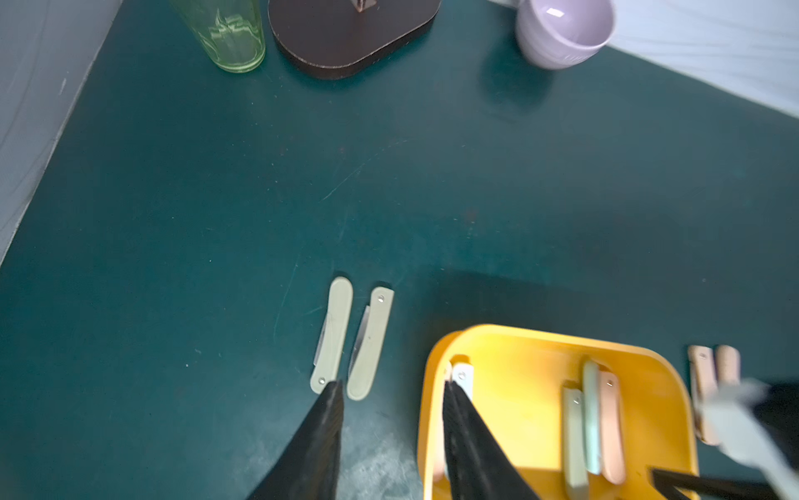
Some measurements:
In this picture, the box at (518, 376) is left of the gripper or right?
Right
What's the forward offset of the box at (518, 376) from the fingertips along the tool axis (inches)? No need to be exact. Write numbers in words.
Five inches
